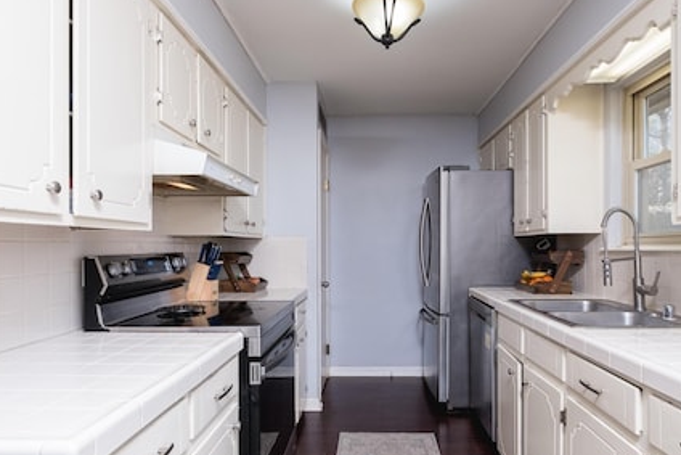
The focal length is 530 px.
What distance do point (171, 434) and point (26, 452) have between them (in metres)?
0.44

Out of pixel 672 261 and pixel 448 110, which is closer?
pixel 672 261

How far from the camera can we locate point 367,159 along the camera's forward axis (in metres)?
5.08

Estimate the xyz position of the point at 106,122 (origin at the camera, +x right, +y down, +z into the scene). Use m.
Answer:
(-0.68, -0.30, 1.60)

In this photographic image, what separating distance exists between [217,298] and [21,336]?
1.43 metres

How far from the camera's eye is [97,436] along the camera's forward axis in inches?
34.8

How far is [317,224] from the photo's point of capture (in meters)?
3.99

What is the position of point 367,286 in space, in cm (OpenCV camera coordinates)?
(26, 57, 499)

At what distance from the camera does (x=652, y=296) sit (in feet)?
7.77

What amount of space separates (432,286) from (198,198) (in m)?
2.07

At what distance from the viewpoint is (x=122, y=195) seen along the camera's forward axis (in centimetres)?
170

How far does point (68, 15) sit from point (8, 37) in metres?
0.27

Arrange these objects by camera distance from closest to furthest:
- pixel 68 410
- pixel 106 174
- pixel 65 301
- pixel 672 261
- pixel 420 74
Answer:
pixel 68 410
pixel 106 174
pixel 65 301
pixel 672 261
pixel 420 74

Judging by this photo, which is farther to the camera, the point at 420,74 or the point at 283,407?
the point at 420,74

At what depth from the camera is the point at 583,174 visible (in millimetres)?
3091

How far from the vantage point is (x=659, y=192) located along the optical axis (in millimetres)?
2642

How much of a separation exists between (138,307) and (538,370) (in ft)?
5.65

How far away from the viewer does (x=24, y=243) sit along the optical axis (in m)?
1.69

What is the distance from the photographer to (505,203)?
383 centimetres

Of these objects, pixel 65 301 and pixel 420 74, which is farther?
pixel 420 74

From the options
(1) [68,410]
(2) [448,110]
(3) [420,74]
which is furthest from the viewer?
(2) [448,110]

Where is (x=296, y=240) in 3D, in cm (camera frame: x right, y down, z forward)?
(-32, 10, 396)

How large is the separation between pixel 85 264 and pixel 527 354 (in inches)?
73.8
